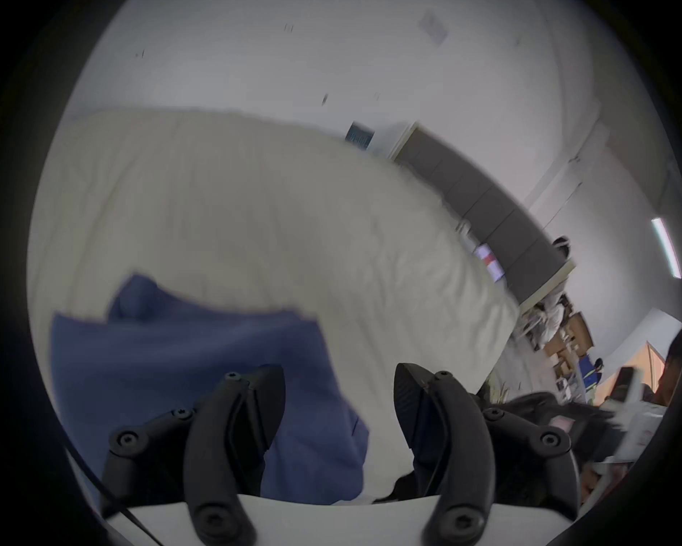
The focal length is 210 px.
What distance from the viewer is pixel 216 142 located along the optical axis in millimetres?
351

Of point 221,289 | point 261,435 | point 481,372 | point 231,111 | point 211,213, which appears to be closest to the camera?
point 261,435

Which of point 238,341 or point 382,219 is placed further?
point 382,219

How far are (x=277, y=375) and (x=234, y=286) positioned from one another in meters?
0.122

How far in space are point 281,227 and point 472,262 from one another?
0.683 m

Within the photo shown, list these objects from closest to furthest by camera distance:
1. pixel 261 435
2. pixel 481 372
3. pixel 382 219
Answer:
pixel 261 435
pixel 481 372
pixel 382 219

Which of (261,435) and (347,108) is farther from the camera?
(347,108)

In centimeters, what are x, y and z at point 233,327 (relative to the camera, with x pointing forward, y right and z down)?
(16.4, -9.6, 4.9)

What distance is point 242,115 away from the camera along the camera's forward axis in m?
0.591

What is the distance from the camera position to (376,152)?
3.957ft

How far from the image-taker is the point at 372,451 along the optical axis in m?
0.150

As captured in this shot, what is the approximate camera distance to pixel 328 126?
0.949 metres

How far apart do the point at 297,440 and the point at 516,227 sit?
1014 millimetres

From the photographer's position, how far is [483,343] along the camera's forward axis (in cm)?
37.2

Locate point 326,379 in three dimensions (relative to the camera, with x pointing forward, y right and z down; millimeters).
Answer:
(178, -14, 102)

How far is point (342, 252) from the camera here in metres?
0.316

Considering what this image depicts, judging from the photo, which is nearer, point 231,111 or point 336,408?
point 336,408

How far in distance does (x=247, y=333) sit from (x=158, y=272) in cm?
11.3

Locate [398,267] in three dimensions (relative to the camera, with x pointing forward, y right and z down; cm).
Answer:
(37.6, 10.8, -1.0)

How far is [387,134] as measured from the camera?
1.116m

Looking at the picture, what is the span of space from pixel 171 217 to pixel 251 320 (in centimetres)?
17.0

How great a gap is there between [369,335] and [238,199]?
0.267 meters

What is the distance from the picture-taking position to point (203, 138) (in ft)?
1.104
